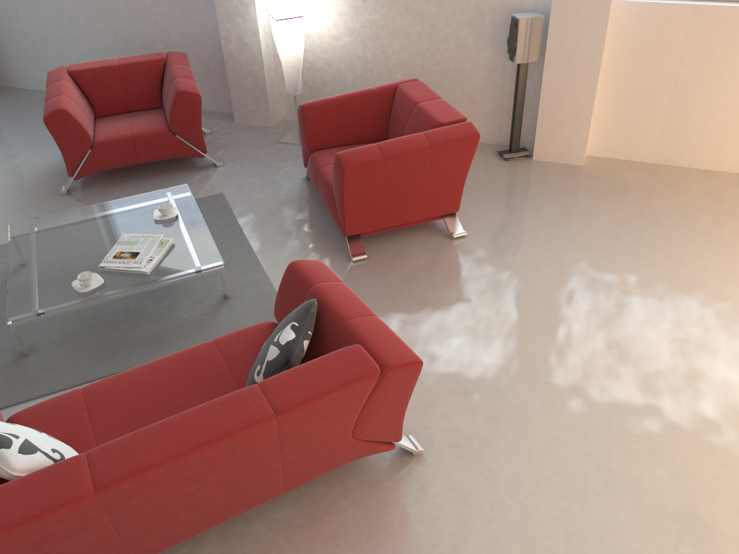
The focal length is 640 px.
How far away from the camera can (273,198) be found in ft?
16.0

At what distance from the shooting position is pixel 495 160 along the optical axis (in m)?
5.24

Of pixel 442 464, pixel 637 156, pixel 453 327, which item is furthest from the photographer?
pixel 637 156

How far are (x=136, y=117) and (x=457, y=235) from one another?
9.56ft

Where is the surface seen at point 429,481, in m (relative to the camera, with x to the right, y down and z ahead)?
(0.26, 0.89, 2.79)

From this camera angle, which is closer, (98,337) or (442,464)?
(442,464)

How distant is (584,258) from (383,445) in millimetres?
2064

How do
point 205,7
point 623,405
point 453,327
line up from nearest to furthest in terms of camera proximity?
1. point 623,405
2. point 453,327
3. point 205,7

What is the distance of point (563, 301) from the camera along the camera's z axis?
3.74 meters

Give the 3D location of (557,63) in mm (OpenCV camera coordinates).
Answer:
(1391, -1577, 4734)

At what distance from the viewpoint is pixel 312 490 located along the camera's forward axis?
9.11 ft

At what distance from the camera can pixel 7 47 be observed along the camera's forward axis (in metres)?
6.86

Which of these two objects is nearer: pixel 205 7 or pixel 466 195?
pixel 466 195

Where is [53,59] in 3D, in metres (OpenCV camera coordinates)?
(-3.32, -2.29, 6.73)

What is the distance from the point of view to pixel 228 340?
2982 mm

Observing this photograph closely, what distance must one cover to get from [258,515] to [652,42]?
13.6 feet

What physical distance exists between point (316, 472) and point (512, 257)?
2.11m

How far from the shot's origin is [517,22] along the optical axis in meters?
4.61

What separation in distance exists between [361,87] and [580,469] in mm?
3917

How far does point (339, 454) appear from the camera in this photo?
2.58 m

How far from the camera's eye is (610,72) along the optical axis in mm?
4823

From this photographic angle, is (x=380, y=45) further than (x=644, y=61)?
Yes

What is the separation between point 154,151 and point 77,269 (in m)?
1.66
